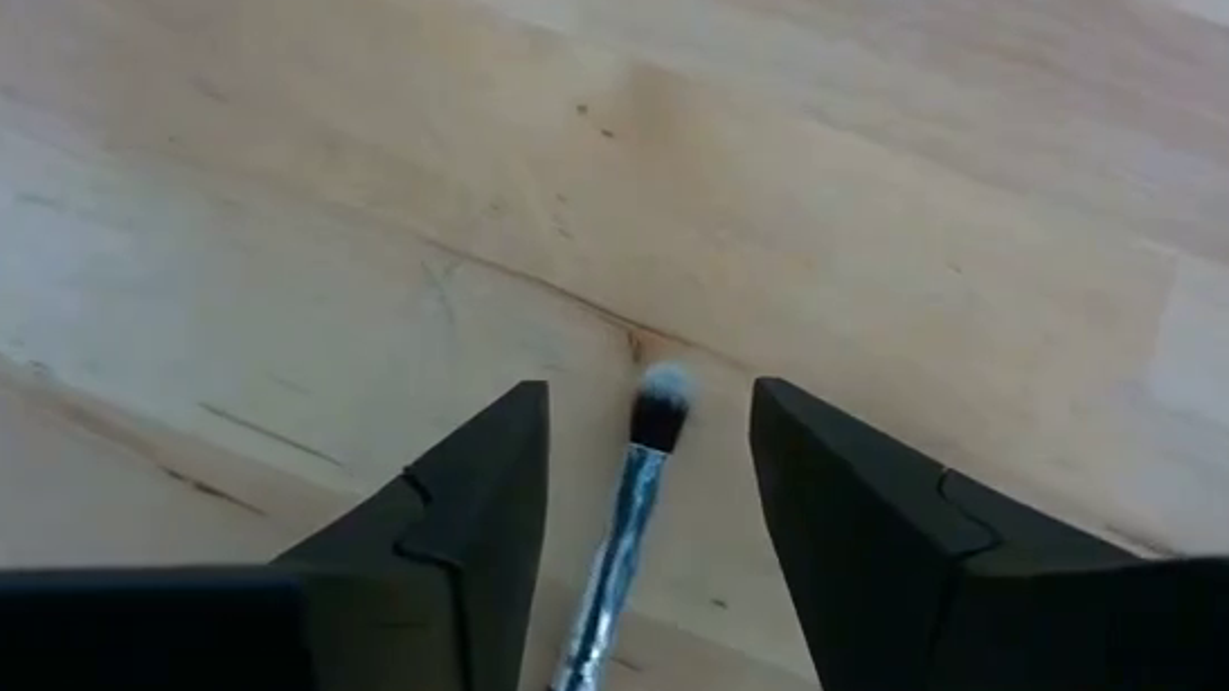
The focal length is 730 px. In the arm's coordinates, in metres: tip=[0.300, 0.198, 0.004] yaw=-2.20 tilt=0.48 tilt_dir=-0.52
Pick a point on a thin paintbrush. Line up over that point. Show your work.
Thin paintbrush: pixel (635, 496)
Going straight down, the gripper lands at: (664, 409)
Error right in the image ≈ -0.005 m
Error up in the image ≈ -0.015 m
Image right, in the arm's axes = (cos(yaw), sin(yaw)) = (cos(-2.20), sin(-2.20)) = (-0.589, -0.808)
Image up, in the arm's axes = (-sin(yaw), cos(yaw)) = (0.808, -0.589)
Move = error right · image right + error up · image up = -0.005 · (-0.589, -0.808) + (-0.015) · (0.808, -0.589) = (-0.009, 0.013) m
Target = tip + move = (0.300, 0.198) + (-0.009, 0.013) = (0.291, 0.211) m
Distance to move = √((-0.009)² + 0.013²) = 0.016 m
Lined up to begin with (within 0.02 m)? 0.016 < 0.02, so yes
